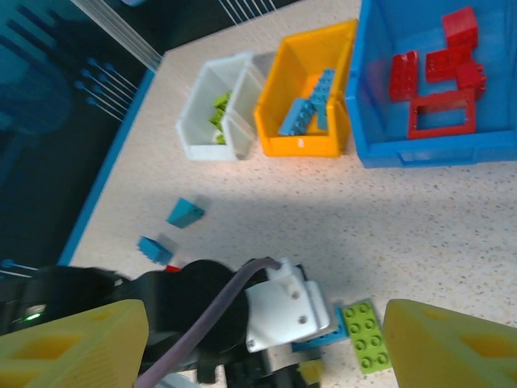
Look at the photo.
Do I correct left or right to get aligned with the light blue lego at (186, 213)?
Going by the photo, left.
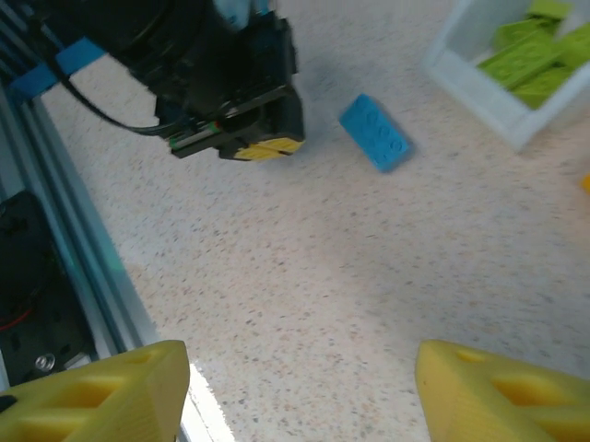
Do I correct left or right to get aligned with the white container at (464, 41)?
Going by the photo, right.
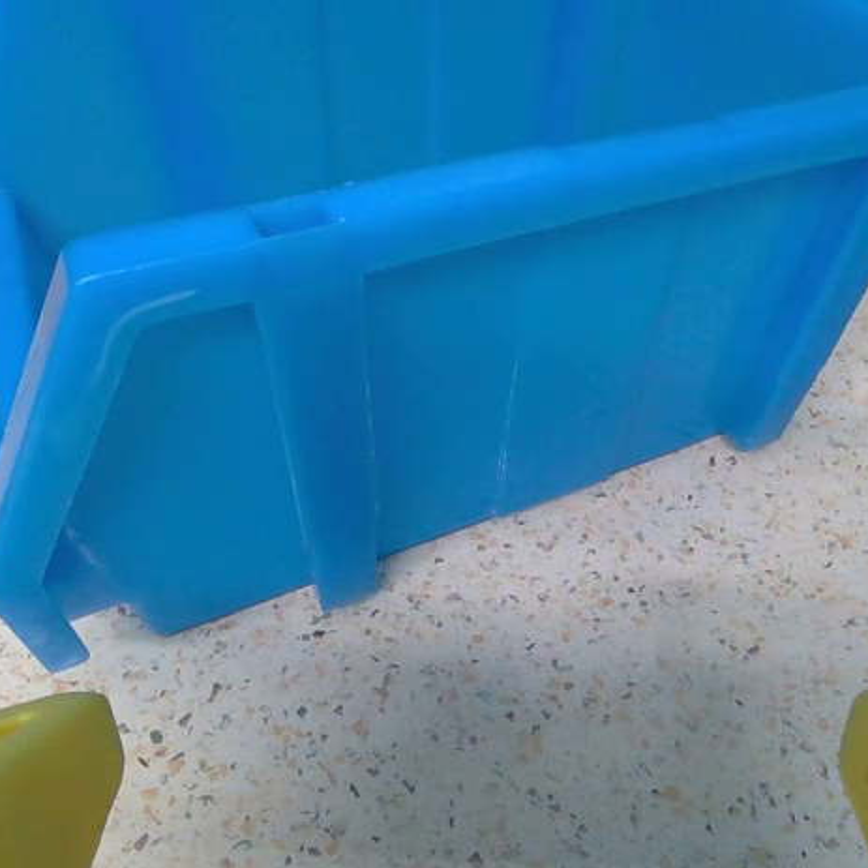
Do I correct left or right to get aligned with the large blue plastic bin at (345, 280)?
Going by the photo, left.
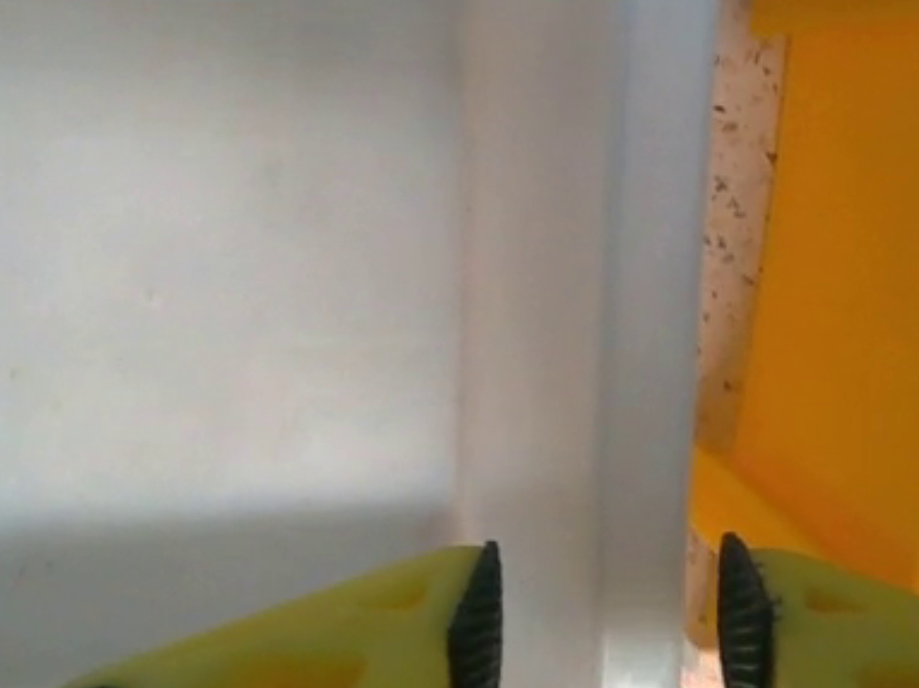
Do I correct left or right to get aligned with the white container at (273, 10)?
Going by the photo, left.
